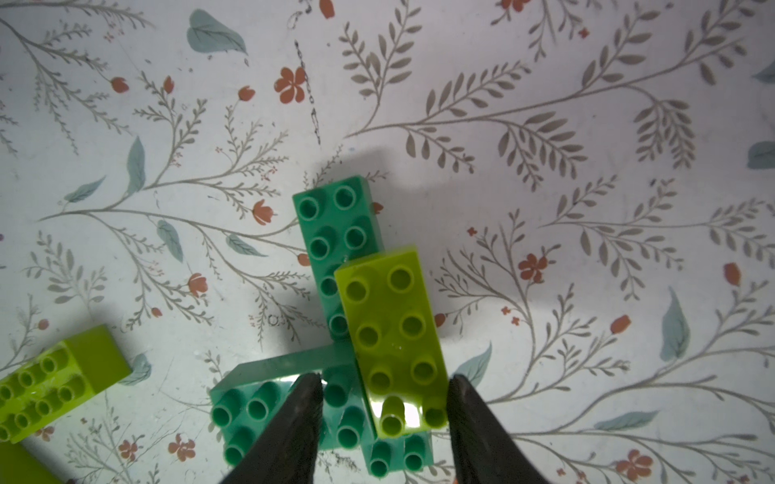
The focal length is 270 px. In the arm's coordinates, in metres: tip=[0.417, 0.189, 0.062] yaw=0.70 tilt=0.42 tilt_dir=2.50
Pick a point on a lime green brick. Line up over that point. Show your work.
Lime green brick: pixel (84, 364)
Spot straight below the gripper: (386, 391)
Offset right in the image: about -0.161 m
Offset up in the image: about -0.016 m, after correcting for the viewing angle (in raw pixels, the point is above the landing spot)
Image right, in the arm's axes = (cos(yaw), sin(yaw)) = (cos(0.70), sin(0.70)) = (0.765, 0.644)
Image up, in the arm's axes = (-sin(yaw), cos(yaw)) = (-0.644, 0.765)
Move = offset right * image right + offset up * image up = -0.161 * (0.765, 0.644) + (-0.016) * (-0.644, 0.765) = (-0.113, -0.116) m
Goal = tip + move = (0.417, 0.189) + (-0.113, -0.116) = (0.304, 0.073) m
Length of the move = sqrt((-0.113)^2 + (-0.116)^2) = 0.162 m
Lined up already (within 0.02 m)? 0.162 >= 0.02, so no
